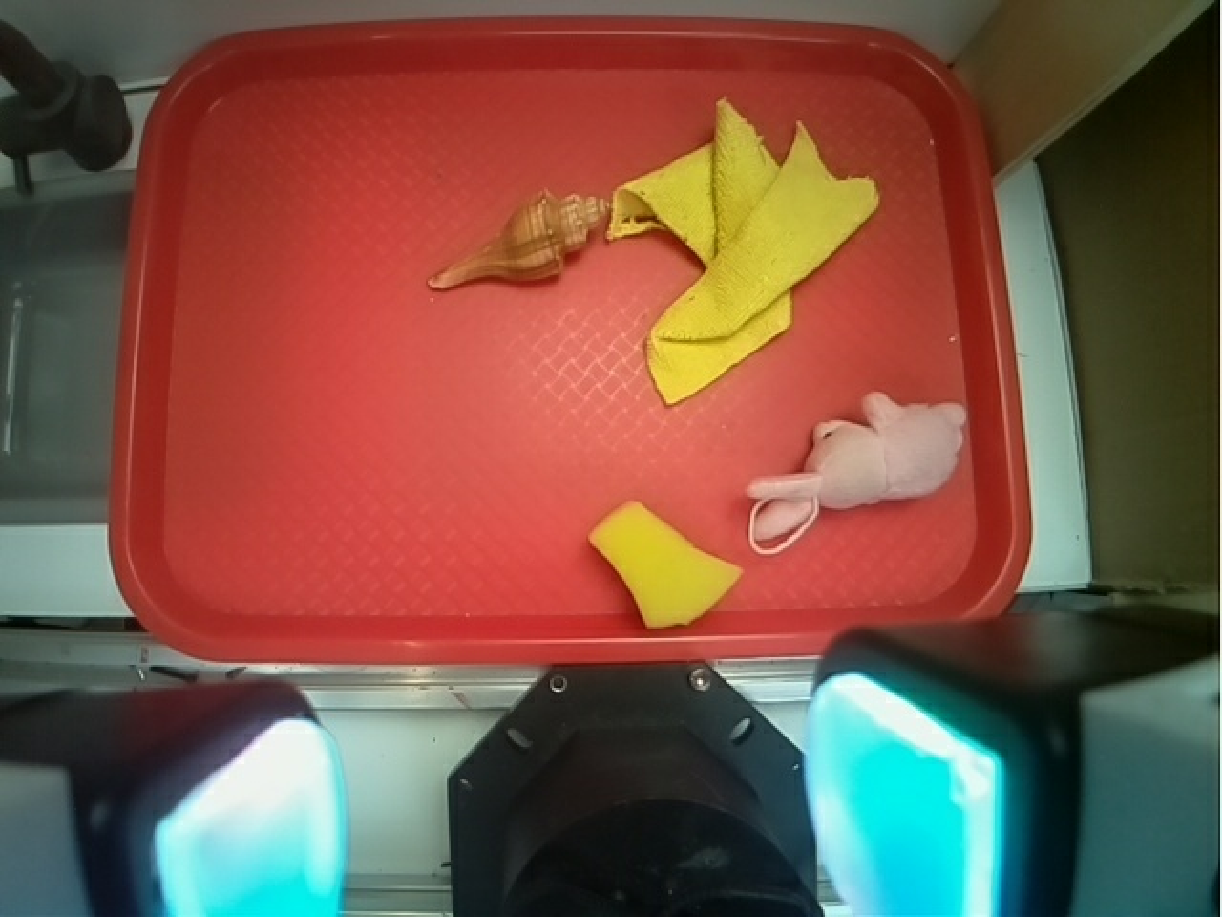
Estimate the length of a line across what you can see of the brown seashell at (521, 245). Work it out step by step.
Actual size ≈ 2.9 cm
Opposite edges: (504, 223), (547, 278)
Size in pixels = √((547 - 504)² + (278 - 223)²) = 70 px
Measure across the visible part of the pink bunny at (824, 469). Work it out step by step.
Actual size ≈ 10.6 cm
Opposite edges: (746, 496), (967, 421)
Size in pixels = √((967 - 746)² + (496 - 421)²) = 233 px
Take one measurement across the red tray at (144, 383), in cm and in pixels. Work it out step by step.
Actual size ≈ 39.8 cm
Opposite edges: (121, 341), (1011, 341)
Size in pixels = 1011 - 121 = 890 px
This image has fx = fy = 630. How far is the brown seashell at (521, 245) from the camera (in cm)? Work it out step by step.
Depth = focal length × actual size / size in pixels = 630 × 2.9 / 70 = 26.1 cm
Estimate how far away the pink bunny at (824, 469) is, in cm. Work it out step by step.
Depth = focal length × actual size / size in pixels = 630 × 10.6 / 233 = 28.7 cm
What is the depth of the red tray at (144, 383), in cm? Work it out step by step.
Depth = focal length × actual size / size in pixels = 630 × 39.8 / 890 = 28.2 cm
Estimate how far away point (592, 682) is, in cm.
25.4
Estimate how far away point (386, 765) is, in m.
0.273
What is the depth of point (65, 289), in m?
0.287
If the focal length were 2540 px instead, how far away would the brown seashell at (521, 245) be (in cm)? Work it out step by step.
Depth = focal length × actual size / size in pixels = 2540 × 2.9 / 70 = 105.2 cm
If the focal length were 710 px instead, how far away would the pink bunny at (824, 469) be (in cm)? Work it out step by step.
Depth = focal length × actual size / size in pixels = 710 × 10.6 / 233 = 32.3 cm
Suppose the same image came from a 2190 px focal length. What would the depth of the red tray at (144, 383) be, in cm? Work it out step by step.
Depth = focal length × actual size / size in pixels = 2190 × 39.8 / 890 = 97.9 cm
